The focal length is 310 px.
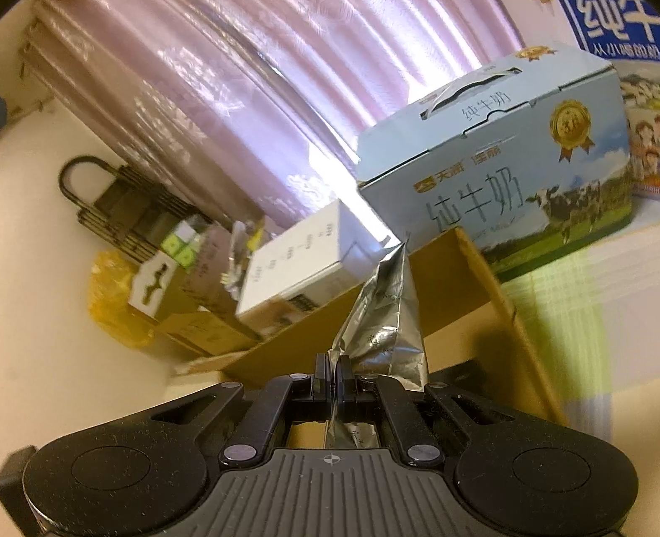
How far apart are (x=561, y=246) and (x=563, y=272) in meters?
0.03

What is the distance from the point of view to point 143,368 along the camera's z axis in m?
1.35

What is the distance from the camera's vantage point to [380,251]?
46.8 centimetres

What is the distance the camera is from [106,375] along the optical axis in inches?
46.73

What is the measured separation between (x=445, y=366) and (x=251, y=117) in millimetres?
1241

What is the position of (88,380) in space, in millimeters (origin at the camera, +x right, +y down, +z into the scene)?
(-1167, 518, 1106)

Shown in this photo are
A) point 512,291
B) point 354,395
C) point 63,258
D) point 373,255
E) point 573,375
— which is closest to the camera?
point 354,395

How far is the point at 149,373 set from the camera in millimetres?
1367

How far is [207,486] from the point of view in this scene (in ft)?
0.14

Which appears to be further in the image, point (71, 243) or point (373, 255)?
point (71, 243)

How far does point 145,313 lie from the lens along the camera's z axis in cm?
117.5

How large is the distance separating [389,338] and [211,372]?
126.6cm

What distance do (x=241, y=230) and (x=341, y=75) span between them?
0.71 m

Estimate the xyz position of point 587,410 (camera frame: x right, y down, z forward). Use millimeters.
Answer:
(233, 123, 188)

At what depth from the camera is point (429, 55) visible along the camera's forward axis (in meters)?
0.91

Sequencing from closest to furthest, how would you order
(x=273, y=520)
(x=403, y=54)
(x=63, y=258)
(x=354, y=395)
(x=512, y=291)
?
1. (x=273, y=520)
2. (x=354, y=395)
3. (x=512, y=291)
4. (x=403, y=54)
5. (x=63, y=258)

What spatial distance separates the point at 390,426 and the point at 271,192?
1.51 meters

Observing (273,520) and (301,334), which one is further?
(301,334)

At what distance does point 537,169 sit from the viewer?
222 mm

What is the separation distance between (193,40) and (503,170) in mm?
1278

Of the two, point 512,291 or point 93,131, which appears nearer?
point 512,291

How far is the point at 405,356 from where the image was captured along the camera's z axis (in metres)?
0.13

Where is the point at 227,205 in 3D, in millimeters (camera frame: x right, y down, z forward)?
(-550, -345, 1609)
